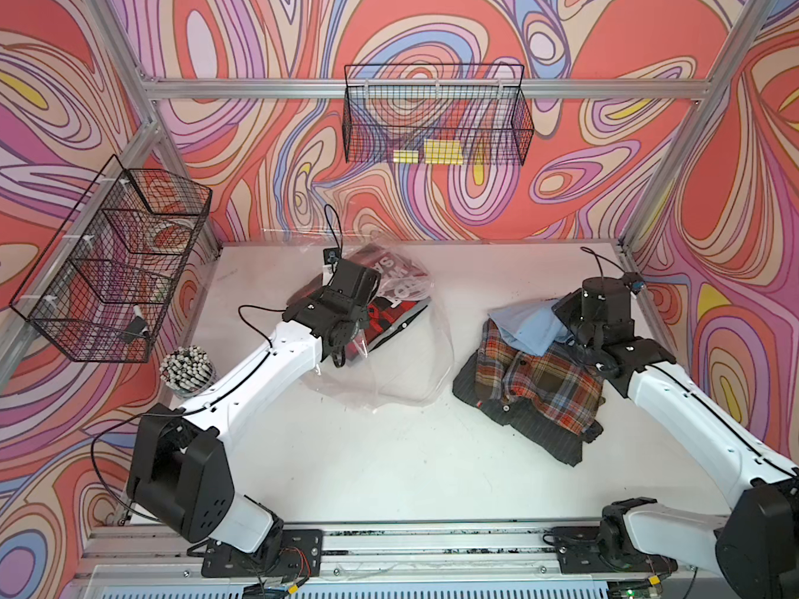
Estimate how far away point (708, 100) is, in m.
0.922
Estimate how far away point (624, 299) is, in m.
0.621
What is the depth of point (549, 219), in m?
1.218
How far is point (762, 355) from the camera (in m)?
0.801
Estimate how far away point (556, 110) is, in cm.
98.5
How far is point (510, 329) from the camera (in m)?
0.926
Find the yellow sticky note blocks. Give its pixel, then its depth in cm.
(441, 152), 84.0 cm
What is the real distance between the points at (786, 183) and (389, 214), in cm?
83.3
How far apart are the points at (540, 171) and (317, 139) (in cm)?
56.5
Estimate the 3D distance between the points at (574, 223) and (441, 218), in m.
0.386
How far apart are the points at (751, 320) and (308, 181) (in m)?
1.010
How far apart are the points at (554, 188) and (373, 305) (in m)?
0.570
